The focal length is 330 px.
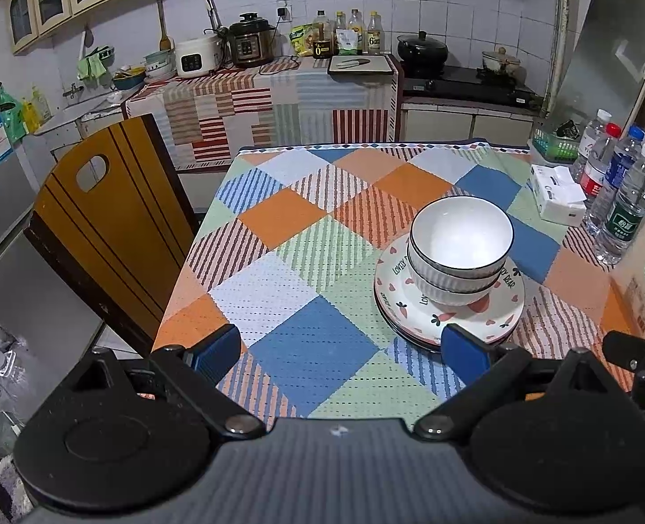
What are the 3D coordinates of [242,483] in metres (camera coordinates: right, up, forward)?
(-0.013, -0.037, 0.045)

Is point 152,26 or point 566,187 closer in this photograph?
point 566,187

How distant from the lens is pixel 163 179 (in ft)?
2.33

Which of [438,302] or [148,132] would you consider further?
[148,132]

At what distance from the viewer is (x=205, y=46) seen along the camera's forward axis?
1327 millimetres

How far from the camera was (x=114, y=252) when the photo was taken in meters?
0.58

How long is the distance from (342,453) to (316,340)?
14.43 inches

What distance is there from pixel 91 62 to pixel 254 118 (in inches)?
48.60

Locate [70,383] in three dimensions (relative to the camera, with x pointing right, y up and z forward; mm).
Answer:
(-71, -35, 69)

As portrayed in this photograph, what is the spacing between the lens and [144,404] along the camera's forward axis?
0.203ft

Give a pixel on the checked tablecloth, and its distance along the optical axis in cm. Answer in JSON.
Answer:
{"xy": [288, 260], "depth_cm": 51.8}

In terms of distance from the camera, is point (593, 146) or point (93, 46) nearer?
point (593, 146)

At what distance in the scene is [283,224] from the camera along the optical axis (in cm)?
57.8

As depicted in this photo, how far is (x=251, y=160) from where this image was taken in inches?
29.65

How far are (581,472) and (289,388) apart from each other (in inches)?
14.25

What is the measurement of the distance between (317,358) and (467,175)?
50.4cm

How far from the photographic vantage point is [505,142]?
1408 millimetres

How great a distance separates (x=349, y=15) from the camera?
137.8cm
